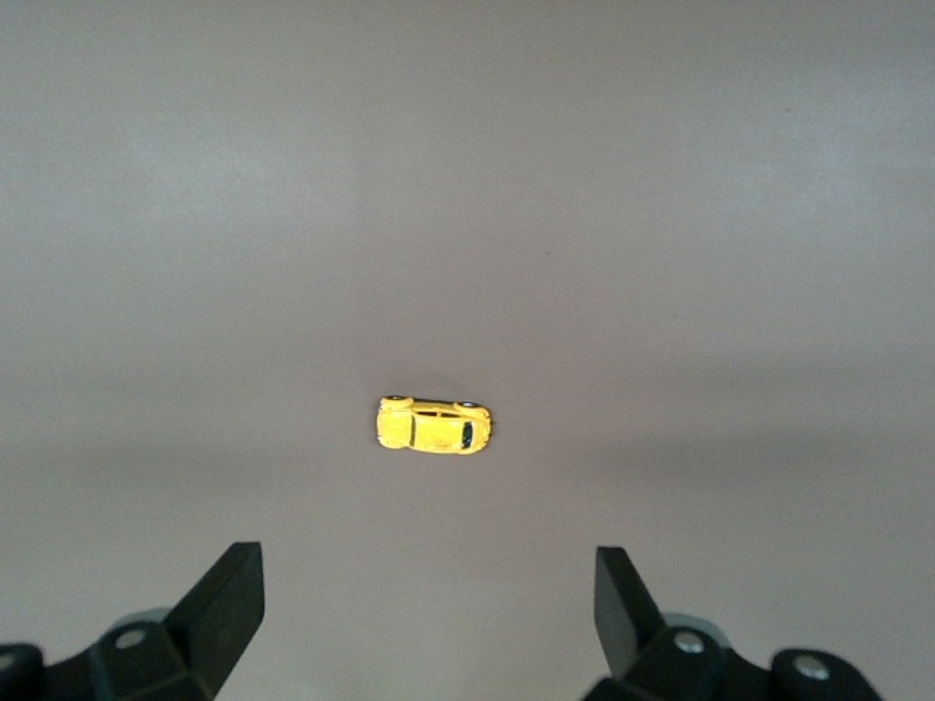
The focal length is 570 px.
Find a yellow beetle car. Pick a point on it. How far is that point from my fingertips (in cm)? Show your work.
Where the fingertips would meet: pixel (433, 558), depth ≈ 16.4 cm
Yellow beetle car: pixel (434, 425), depth ≈ 50.8 cm
Forward = object depth − fingertip depth = 50.8 − 16.4 = 34.4 cm
Right of the fingertips ≈ -2.2 cm
Down from the fingertips ≈ 0.6 cm
Total distance = √(forward² + right² + down²) = √(34.4² + (-2.2)² + 0.6²) = 34.5 cm
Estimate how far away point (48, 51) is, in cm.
49.5
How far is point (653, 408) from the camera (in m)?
0.530
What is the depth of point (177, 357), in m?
0.541
